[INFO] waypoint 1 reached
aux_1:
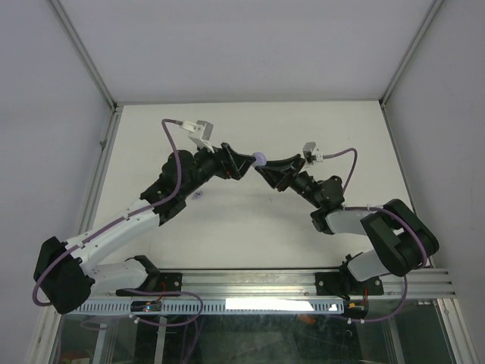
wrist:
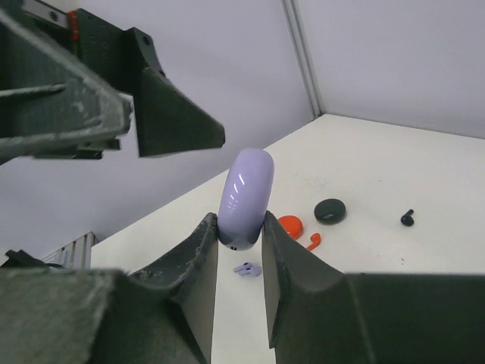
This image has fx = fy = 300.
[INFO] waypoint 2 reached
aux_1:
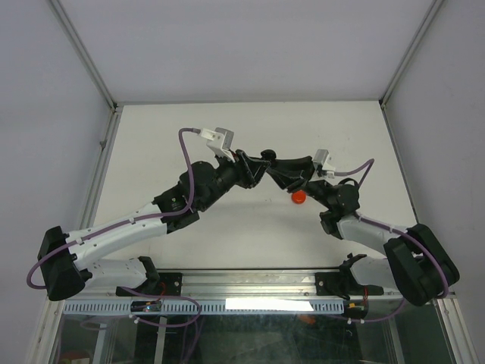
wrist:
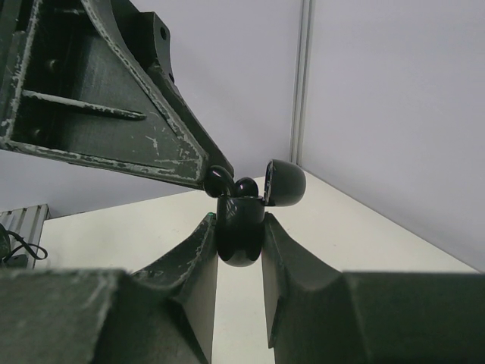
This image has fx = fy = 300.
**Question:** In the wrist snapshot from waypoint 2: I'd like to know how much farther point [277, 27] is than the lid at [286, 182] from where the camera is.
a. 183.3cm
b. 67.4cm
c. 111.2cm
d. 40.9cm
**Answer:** b.

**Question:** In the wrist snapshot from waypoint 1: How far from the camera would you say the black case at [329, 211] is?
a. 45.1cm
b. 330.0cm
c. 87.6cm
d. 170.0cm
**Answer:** a.

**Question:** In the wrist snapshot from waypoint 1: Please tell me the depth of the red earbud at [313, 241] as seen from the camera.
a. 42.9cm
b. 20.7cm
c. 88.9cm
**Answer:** a.

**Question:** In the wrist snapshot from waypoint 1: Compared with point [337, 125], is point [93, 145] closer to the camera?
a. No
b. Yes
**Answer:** b.

